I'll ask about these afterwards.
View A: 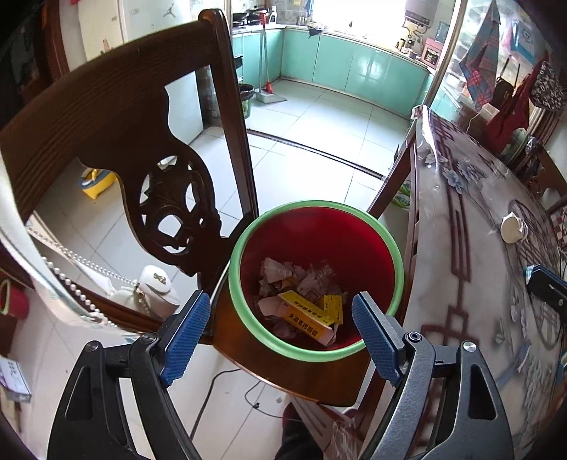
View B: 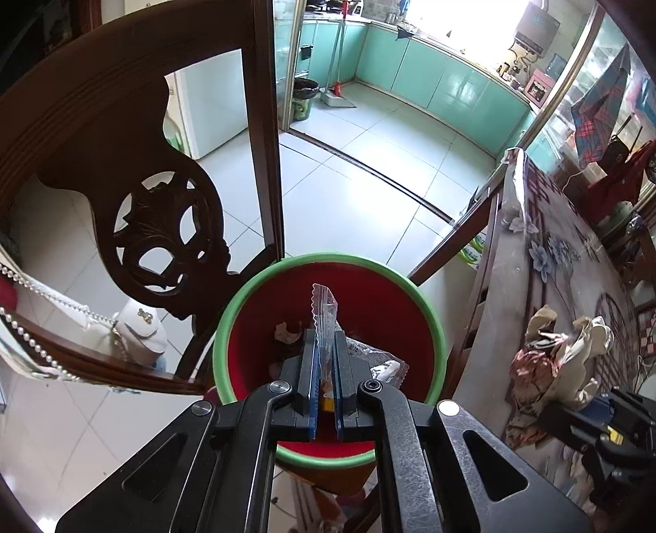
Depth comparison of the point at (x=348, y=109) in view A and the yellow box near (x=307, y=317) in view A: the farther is the point at (x=348, y=109) in view A.
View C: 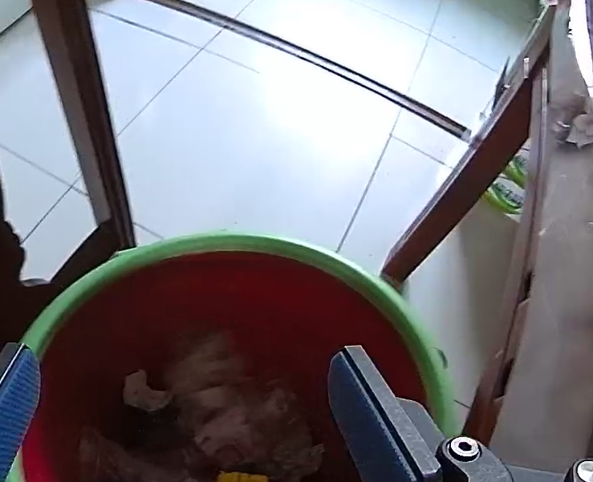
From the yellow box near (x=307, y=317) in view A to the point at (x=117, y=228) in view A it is 126.9 cm.
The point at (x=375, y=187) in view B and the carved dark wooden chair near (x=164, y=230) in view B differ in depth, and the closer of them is the carved dark wooden chair near (x=164, y=230) in view B.
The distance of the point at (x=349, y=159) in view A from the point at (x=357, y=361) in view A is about 136.6 cm.
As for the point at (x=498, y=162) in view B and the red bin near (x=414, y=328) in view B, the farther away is the point at (x=498, y=162) in view B.
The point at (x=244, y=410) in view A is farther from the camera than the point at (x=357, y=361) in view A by 23.1 cm.
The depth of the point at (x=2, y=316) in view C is 33.7 cm.
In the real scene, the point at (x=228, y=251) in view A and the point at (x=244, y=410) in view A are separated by 71.3 cm, point to point.
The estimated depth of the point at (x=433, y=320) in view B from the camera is 26.5 cm.
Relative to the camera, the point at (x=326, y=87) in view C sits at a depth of 137.6 cm.
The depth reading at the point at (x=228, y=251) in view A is 46.8 cm.
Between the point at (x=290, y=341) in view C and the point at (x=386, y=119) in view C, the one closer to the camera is the point at (x=290, y=341) in view C.
